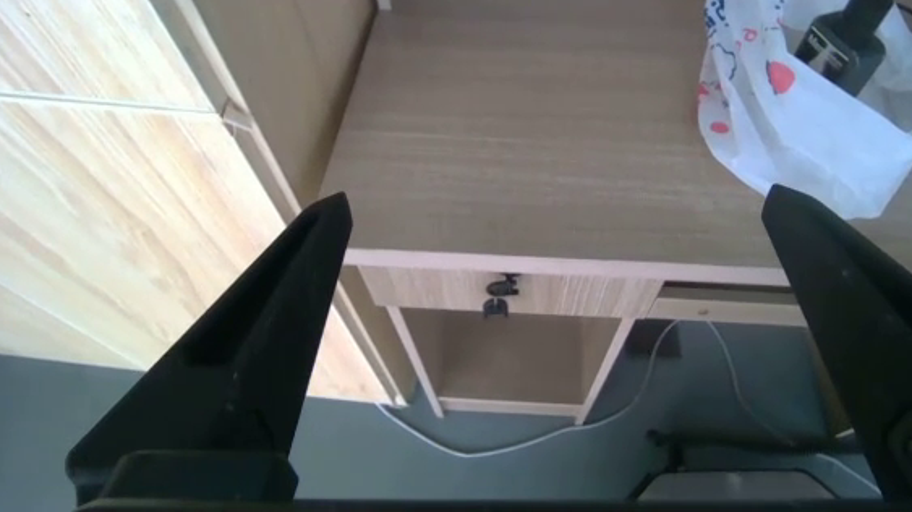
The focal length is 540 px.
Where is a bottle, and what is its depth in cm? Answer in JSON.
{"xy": [838, 38], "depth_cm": 45.0}
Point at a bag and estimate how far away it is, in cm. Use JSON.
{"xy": [805, 75], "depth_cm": 41.0}
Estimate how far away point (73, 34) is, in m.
0.327
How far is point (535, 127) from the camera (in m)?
0.521
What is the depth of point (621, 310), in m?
0.551
